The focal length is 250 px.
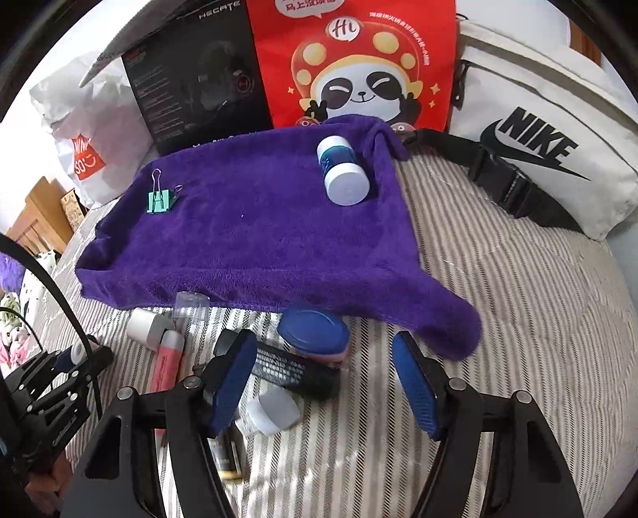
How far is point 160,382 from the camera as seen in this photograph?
126 millimetres

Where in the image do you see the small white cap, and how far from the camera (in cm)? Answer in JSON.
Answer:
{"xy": [273, 411], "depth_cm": 10.8}

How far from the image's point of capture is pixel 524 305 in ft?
0.457

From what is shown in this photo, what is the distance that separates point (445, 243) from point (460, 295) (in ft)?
0.160

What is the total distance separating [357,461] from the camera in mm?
103

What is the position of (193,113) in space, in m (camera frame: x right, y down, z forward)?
(-0.187, -0.225, 0.260)

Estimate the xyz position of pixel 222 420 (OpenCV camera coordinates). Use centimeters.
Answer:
(-3.4, 5.0, 6.6)

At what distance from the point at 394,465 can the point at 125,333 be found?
0.231 metres

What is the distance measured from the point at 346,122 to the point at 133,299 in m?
0.283

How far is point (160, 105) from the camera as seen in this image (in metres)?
0.238

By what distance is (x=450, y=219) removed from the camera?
0.643ft

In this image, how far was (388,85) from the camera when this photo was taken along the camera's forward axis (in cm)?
21.4

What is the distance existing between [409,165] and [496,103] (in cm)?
14.0

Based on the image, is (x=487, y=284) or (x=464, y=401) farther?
(x=487, y=284)

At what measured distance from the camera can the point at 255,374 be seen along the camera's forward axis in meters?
0.132

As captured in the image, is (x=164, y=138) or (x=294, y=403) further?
(x=164, y=138)

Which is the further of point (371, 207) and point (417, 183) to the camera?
point (417, 183)

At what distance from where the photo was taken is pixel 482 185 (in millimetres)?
212
